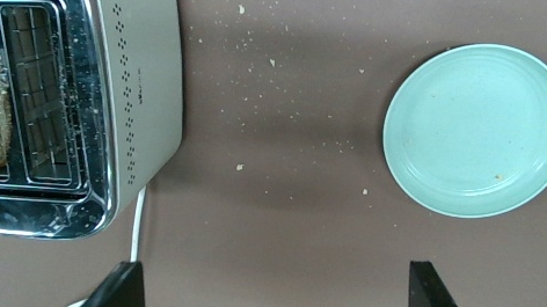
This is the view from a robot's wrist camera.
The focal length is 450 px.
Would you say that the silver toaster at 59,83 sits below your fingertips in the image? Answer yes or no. no
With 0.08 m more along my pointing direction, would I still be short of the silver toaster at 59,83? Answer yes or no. yes
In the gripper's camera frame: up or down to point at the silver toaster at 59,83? up
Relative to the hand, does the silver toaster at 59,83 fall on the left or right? left
